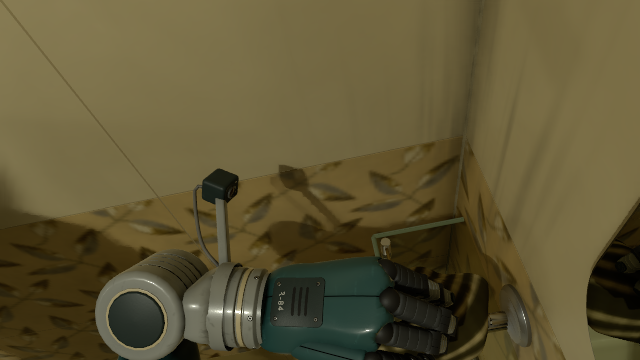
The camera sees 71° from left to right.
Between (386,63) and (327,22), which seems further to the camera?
(386,63)

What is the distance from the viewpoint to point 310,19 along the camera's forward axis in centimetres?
37.9

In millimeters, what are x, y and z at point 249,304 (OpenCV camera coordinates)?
(-50, 88, 318)

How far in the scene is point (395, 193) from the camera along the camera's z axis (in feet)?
1.96

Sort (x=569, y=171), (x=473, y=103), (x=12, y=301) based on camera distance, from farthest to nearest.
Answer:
(x=12, y=301)
(x=473, y=103)
(x=569, y=171)

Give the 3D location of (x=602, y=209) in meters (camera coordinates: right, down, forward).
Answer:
(0.169, 0.018, 0.267)

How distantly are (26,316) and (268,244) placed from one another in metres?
0.44

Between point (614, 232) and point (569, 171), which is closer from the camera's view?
point (614, 232)

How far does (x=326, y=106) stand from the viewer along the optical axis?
459 millimetres

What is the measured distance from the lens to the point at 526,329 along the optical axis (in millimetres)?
431

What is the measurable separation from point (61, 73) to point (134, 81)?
60 millimetres

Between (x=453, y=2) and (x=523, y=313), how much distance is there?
0.30 m

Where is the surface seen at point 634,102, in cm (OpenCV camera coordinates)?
(15.5, -3.8, 22.0)

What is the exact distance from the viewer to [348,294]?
0.30 m

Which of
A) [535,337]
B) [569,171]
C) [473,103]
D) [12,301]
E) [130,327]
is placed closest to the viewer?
[569,171]

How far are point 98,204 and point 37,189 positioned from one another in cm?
6.5

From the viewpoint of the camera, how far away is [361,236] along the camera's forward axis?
675 mm

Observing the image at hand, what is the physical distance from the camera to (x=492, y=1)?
366 millimetres

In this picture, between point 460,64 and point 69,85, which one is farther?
point 460,64

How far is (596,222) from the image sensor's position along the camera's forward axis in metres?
0.28

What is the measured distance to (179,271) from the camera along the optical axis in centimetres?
34.1

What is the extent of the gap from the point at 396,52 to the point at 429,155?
0.17 meters

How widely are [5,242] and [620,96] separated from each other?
26.38 inches
